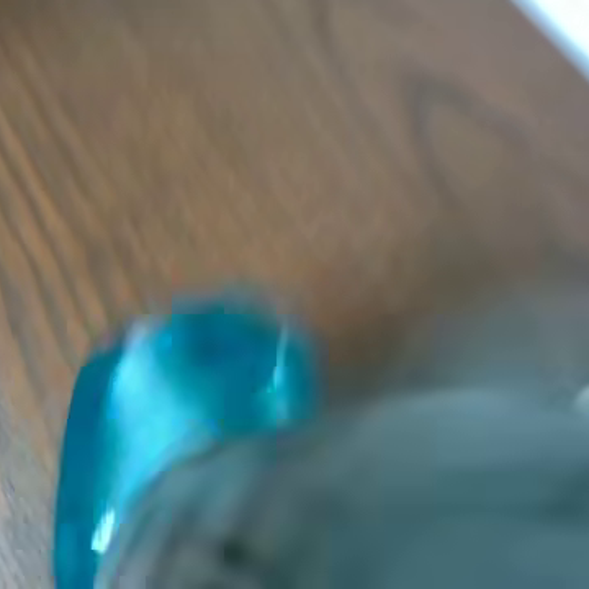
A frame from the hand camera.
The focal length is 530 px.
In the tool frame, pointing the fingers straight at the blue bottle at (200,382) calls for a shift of 0.7 centimeters to the left and 3.4 centimeters down.
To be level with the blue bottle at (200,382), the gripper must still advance 8.3 centimeters.
